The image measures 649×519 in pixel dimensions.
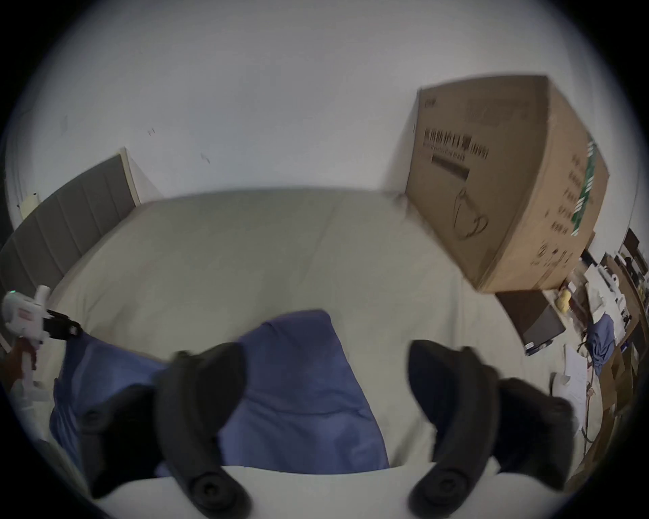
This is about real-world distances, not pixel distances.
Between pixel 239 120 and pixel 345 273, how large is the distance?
2.495ft

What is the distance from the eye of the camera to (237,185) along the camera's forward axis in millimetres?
796

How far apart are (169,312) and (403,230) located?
1.969ft

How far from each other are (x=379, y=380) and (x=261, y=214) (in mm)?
538

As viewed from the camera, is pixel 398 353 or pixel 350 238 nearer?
pixel 398 353

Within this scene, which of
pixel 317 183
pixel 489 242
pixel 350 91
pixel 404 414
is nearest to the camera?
pixel 404 414

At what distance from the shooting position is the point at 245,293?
32.2 cm

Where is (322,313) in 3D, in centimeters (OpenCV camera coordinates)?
(-0.2, 8.2, 28.7)

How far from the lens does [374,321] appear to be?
28.9 cm

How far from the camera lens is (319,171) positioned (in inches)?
30.24

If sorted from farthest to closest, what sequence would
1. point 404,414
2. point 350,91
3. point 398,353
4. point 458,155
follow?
point 350,91, point 458,155, point 398,353, point 404,414

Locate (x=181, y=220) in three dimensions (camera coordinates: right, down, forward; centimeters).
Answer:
(-51.1, -14.1, 55.5)

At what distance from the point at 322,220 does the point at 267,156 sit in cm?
43.7

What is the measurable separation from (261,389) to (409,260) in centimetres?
38.6

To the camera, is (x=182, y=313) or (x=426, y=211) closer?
(x=182, y=313)

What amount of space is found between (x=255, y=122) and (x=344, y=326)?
80.9 cm

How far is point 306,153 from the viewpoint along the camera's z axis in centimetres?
71.8

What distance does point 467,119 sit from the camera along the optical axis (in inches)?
12.31

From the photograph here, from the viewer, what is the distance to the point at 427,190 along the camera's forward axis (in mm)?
590

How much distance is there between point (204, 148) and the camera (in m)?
0.669

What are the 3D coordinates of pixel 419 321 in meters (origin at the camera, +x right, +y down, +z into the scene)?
(0.159, 0.104, 0.287)

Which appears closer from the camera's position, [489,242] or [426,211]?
[489,242]

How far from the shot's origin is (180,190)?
78.4cm
